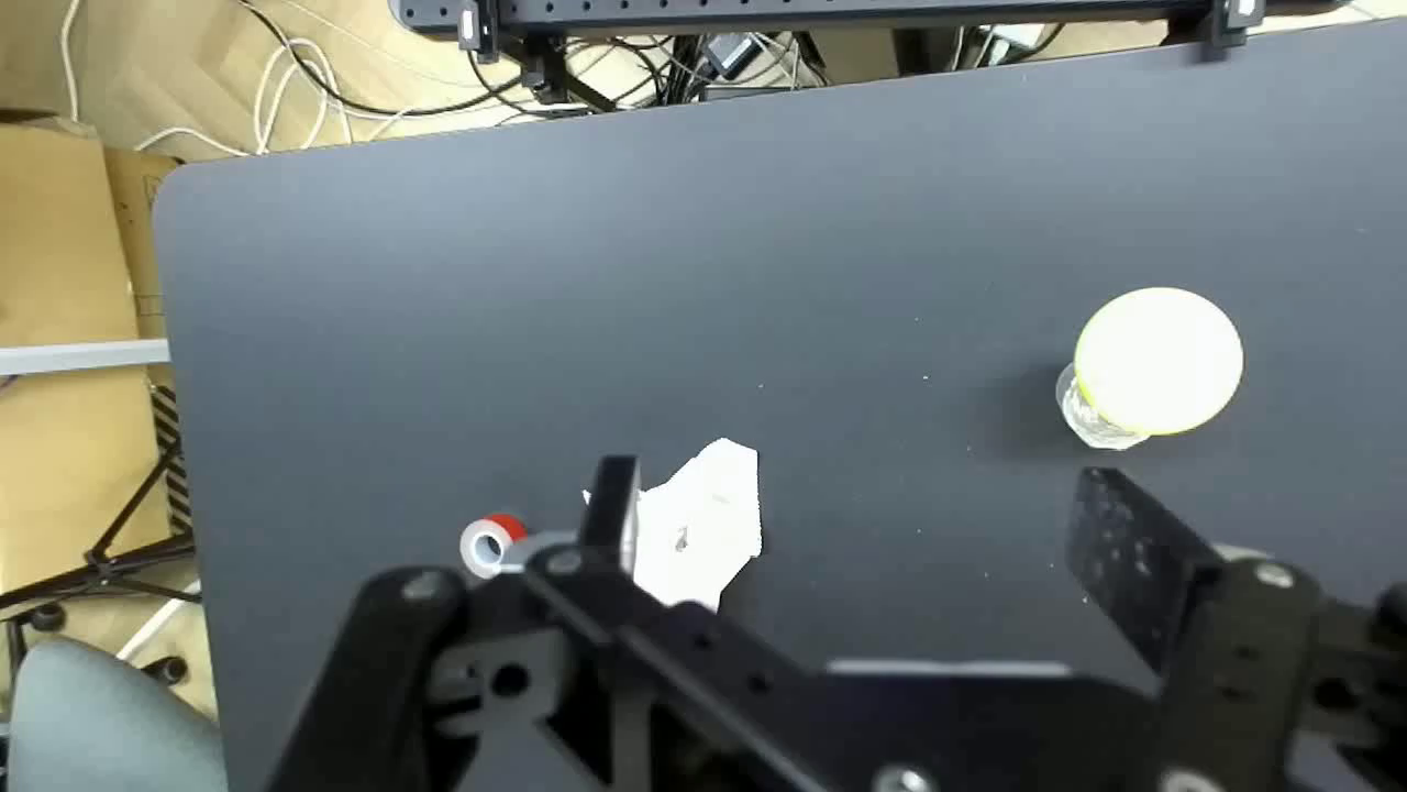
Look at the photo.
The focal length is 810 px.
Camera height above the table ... 60.2 centimeters
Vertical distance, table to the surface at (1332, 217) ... 0.0 centimeters
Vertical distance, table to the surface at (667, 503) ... 3.1 centimeters
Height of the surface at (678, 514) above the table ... 3.3 centimeters
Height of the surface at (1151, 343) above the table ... 16.0 centimeters
